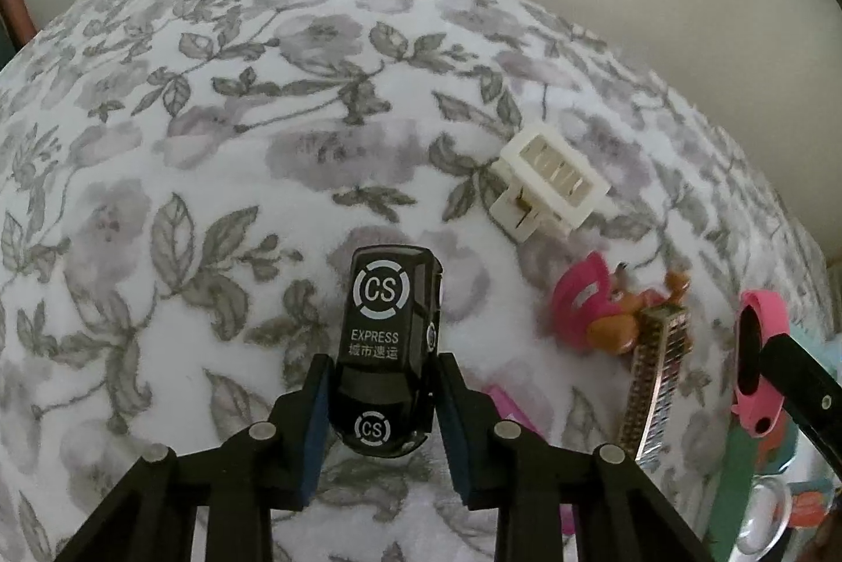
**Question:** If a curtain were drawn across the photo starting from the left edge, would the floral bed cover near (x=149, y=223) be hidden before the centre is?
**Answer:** Yes.

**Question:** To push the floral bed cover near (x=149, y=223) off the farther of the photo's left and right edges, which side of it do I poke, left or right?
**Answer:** Left.

